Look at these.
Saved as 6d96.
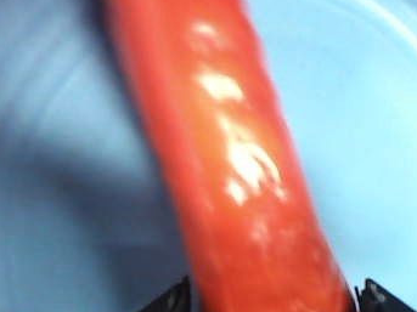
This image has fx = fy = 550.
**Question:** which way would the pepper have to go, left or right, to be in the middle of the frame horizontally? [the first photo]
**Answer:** left

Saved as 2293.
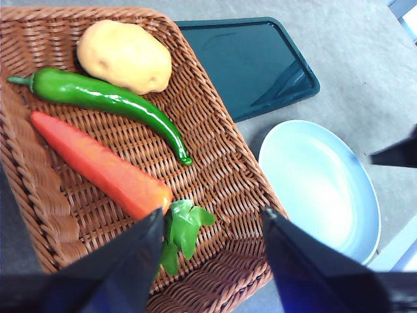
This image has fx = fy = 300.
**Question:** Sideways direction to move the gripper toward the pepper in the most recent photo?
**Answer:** left

